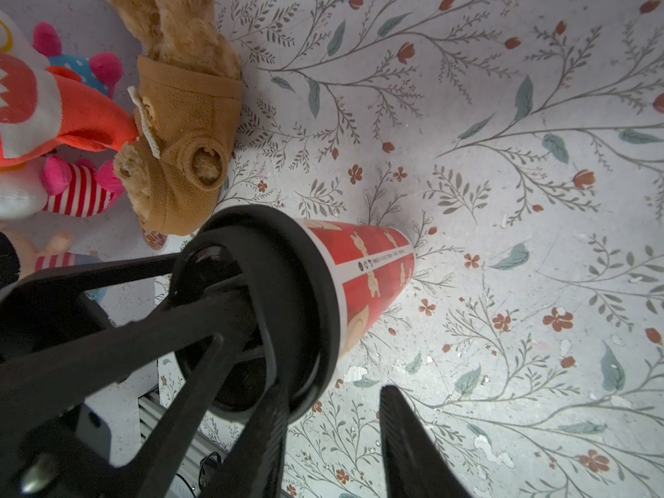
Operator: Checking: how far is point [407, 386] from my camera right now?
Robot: 0.271 metres from the camera.
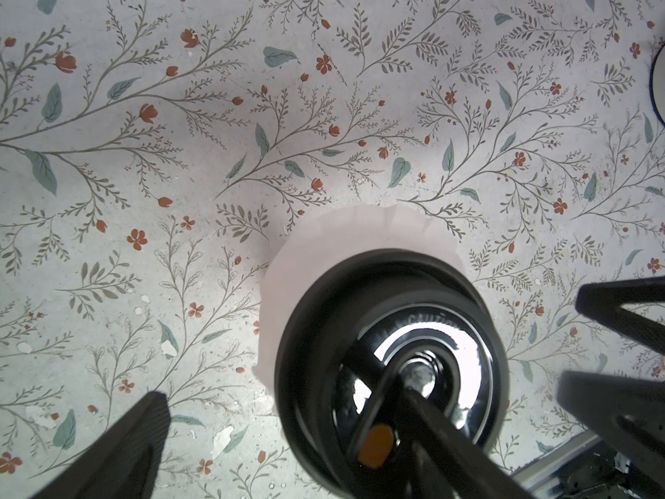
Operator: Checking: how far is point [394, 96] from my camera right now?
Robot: 0.288 metres from the camera.
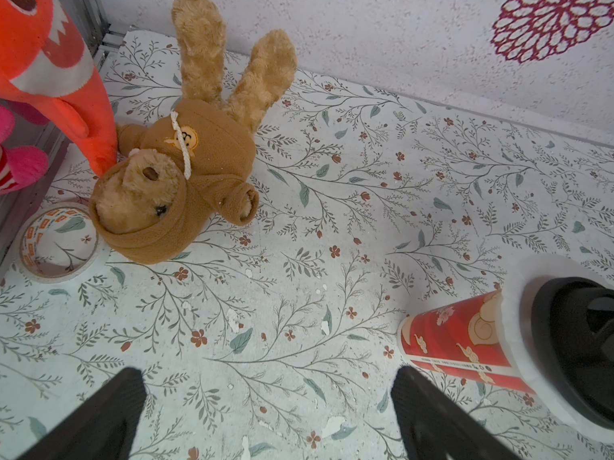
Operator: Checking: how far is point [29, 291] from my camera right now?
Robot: 0.266 metres from the camera.
